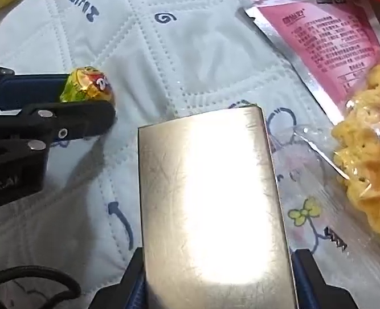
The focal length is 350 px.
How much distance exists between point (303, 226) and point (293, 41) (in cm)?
8.7

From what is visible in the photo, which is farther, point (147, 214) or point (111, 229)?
point (111, 229)

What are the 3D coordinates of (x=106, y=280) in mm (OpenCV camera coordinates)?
(-41, 60, 159)

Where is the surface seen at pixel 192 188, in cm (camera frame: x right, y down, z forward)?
(0.1, 1.1, 10.9)

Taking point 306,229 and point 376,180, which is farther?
point 306,229

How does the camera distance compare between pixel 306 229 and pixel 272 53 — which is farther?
pixel 272 53

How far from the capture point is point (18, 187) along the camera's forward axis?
4.19 inches

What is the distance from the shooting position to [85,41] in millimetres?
200

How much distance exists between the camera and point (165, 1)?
0.189 m

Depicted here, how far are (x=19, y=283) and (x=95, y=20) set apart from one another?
16.2cm

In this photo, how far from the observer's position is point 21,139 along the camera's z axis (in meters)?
0.117

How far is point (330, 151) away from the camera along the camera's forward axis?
143 millimetres

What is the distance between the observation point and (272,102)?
0.156 meters

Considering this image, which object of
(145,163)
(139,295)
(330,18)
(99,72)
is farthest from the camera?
(99,72)

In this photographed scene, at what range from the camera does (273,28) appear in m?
0.161

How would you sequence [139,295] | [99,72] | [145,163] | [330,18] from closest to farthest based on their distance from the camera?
[139,295], [145,163], [330,18], [99,72]

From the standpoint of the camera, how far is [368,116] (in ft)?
0.382

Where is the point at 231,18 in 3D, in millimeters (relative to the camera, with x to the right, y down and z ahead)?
(21, -72, 175)

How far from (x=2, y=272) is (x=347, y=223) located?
0.609 feet

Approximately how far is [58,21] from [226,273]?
0.203 meters

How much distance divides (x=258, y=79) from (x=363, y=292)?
106 mm

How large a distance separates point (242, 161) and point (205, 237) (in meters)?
0.026

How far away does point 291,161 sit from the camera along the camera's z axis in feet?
0.472
